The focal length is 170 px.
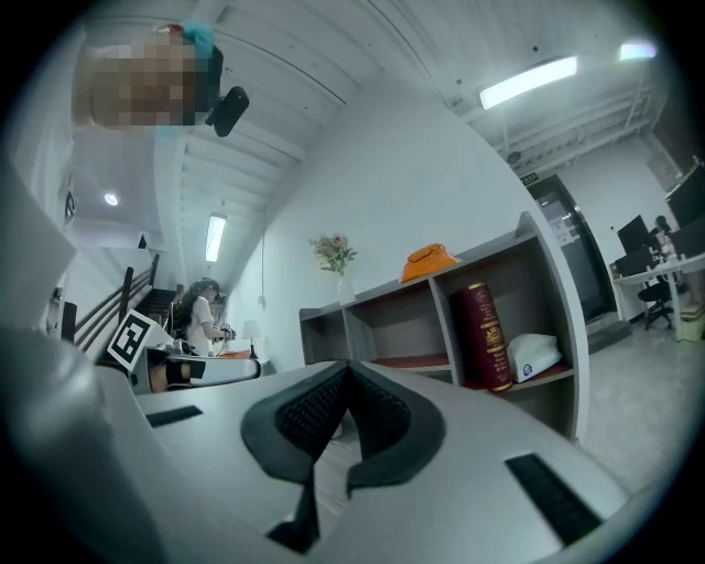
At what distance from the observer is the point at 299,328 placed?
1070 millimetres

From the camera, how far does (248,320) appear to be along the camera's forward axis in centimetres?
210.6

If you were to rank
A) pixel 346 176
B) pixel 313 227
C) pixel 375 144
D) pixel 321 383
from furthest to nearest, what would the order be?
pixel 313 227, pixel 346 176, pixel 375 144, pixel 321 383

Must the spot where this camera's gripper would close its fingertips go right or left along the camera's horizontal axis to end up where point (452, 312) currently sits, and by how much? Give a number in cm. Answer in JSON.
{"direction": "right", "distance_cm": 28.1}

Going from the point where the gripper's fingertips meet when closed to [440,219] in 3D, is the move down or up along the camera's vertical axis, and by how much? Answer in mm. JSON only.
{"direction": "up", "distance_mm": 251}

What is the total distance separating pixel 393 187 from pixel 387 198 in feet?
0.180

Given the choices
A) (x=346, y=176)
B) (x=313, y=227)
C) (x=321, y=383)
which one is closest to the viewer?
(x=321, y=383)

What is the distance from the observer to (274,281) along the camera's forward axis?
4.781 feet

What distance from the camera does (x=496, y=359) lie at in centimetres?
23.6

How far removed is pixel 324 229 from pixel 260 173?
147.1 centimetres

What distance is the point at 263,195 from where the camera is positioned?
1.941 metres

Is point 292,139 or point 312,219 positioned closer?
point 312,219

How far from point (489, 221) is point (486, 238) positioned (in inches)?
2.04

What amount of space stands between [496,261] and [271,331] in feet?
5.421

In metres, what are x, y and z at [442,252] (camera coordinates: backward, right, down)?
(-0.382, 0.224, -0.067)

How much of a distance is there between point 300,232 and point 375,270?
30.58 inches

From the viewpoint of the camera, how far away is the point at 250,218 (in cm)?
223.7

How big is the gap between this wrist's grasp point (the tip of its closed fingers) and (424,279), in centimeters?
34.0

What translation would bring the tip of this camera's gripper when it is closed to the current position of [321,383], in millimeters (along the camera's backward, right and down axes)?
(28, -9, 2)

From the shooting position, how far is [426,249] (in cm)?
43.1

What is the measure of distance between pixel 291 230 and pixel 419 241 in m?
1.105

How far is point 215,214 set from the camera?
1.565 m

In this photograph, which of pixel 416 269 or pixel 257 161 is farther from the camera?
pixel 257 161

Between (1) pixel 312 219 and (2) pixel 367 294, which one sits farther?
(1) pixel 312 219

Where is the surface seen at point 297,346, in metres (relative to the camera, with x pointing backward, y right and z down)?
(-1.066, -0.369, 0.457)

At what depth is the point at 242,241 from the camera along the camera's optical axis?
266.8cm

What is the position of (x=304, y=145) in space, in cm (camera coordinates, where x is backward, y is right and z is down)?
(-134.0, -46.2, -130.9)
